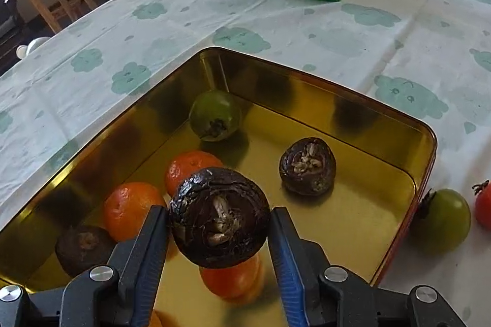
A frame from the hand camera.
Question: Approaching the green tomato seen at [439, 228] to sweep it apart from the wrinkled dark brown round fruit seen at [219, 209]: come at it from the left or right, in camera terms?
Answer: left

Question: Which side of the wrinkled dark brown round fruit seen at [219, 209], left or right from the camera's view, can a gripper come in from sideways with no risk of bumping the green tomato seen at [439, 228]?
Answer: left

